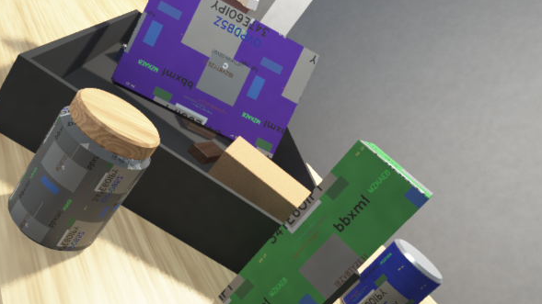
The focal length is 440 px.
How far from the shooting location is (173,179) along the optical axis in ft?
1.376

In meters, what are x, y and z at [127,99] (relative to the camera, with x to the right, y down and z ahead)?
(-0.221, -0.081, 0.665)

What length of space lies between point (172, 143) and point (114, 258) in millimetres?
306

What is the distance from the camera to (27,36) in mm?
611

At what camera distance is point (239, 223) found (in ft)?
1.460

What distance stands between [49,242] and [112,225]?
0.285 ft

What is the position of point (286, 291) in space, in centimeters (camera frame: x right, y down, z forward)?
(1.3, 12.2, 38.3)

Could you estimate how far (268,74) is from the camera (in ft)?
2.291

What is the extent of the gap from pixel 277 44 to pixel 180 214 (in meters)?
0.366

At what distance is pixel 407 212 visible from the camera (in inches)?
13.79

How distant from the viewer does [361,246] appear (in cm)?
36.2

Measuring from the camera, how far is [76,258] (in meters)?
0.322

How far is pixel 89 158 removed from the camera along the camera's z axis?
11.11 inches

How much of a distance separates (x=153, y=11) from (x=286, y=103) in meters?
0.244

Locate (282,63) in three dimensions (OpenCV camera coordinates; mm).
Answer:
(16, -137, 704)

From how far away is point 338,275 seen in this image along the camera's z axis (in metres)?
0.368
